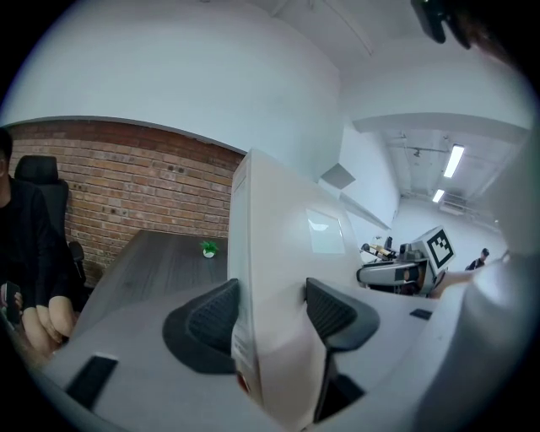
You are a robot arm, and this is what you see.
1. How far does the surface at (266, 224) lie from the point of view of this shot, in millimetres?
Around 98 mm
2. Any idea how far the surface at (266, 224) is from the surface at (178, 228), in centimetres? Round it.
Around 96 cm
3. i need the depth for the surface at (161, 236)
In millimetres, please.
Around 681 mm
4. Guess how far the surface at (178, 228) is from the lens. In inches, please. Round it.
Around 31 in
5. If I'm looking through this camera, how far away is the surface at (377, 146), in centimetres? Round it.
Around 176 cm
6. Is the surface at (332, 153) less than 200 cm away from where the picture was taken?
Yes
